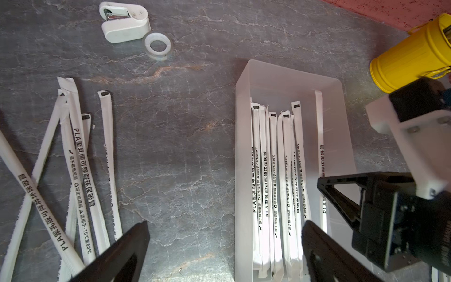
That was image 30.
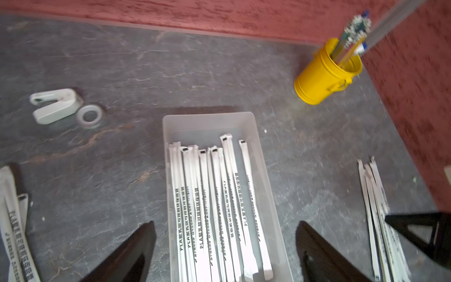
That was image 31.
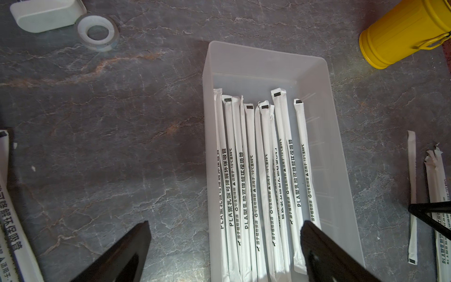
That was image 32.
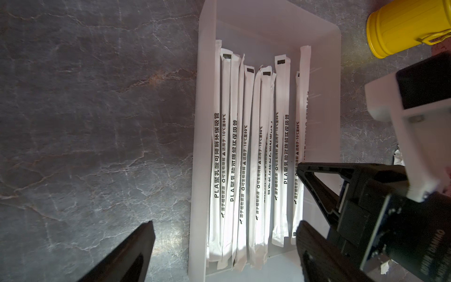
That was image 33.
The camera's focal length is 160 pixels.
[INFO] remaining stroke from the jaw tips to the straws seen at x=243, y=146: 11.1 cm
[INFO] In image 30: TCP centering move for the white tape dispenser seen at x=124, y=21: 14.3 cm to the left and 12.7 cm up
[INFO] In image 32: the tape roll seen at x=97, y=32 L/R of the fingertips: Left
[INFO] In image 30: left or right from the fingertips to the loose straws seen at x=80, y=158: Left
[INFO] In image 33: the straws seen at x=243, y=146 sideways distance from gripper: 2.5 cm to the right
